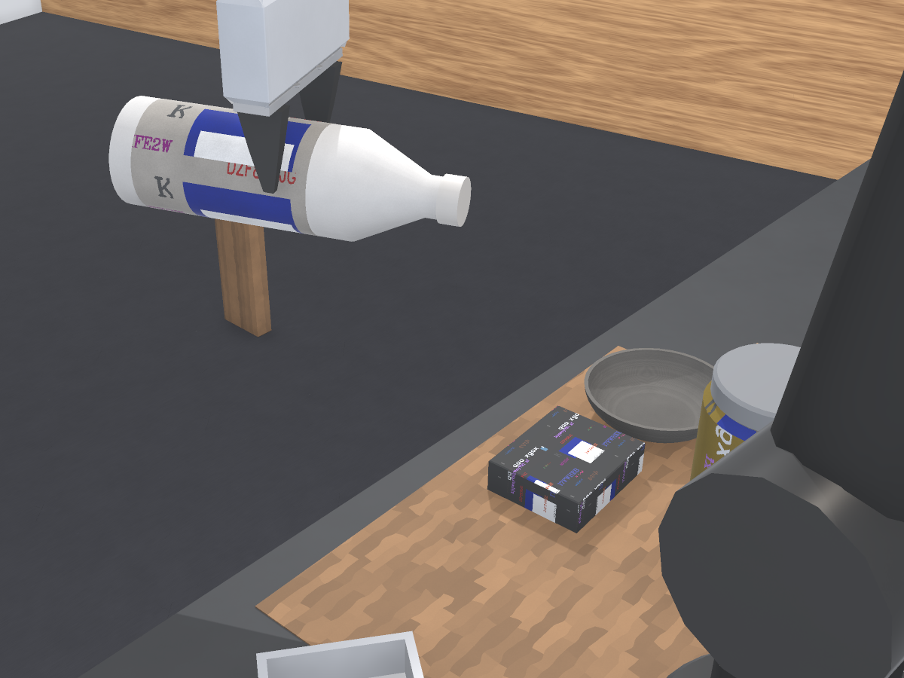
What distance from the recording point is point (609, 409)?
2.899ft

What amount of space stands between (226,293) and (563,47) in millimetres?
1527

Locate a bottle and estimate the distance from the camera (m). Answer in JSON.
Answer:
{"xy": [313, 179], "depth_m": 0.672}

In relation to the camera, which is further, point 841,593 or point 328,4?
point 328,4

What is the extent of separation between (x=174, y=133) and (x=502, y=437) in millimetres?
331

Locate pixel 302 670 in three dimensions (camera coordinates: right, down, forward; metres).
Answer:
(-0.084, 0.186, 0.642)

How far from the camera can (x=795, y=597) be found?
1.502 feet

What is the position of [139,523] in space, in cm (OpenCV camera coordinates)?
(-53.0, 31.2, 194.6)

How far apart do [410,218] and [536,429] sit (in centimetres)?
21.2

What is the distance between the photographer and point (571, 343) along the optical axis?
246.5cm

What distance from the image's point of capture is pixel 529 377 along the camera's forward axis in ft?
7.708

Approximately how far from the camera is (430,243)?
286.4 cm

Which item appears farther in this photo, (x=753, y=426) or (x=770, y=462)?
(x=753, y=426)

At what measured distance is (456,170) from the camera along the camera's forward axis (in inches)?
128.40

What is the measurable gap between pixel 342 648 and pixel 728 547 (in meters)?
0.256

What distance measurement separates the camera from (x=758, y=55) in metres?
3.202

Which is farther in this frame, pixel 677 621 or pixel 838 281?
pixel 677 621

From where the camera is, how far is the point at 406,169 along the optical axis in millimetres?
679
